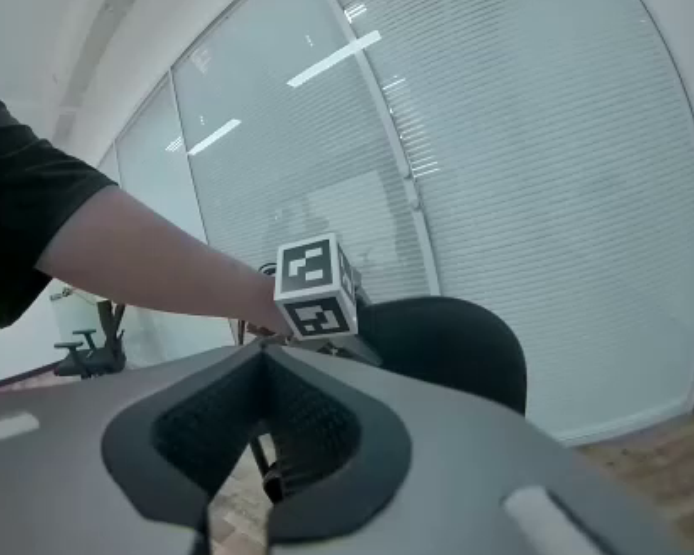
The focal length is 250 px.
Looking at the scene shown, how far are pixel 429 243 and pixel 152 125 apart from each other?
1.92 m

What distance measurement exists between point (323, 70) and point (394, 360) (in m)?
1.03

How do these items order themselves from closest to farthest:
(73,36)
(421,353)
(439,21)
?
(421,353) < (439,21) < (73,36)

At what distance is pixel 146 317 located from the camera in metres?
2.06

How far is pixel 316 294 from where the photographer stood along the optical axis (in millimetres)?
241

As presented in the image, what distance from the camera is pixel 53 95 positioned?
109.6 centimetres

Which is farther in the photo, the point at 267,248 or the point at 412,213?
the point at 267,248

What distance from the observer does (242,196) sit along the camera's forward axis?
1122 millimetres

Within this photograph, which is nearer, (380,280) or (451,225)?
(451,225)

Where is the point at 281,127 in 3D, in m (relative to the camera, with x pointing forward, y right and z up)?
(0.943, -0.258, 0.642)

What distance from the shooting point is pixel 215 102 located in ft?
3.31

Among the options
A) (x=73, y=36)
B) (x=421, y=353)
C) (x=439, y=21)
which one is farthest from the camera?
(x=73, y=36)

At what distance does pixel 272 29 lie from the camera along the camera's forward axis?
2.592 feet

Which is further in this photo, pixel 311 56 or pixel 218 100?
pixel 218 100

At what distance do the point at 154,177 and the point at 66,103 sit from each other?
2111mm

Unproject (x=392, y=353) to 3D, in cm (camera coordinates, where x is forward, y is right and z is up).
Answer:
(36.9, 6.5, -10.5)

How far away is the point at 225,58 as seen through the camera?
2.972ft

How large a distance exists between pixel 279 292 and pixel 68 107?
12.314ft

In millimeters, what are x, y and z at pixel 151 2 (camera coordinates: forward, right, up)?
(854, -1388, 2132)

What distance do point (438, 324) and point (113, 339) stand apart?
8.836 feet

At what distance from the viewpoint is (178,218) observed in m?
1.38

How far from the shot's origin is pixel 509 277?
0.84 m

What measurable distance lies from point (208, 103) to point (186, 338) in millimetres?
1766
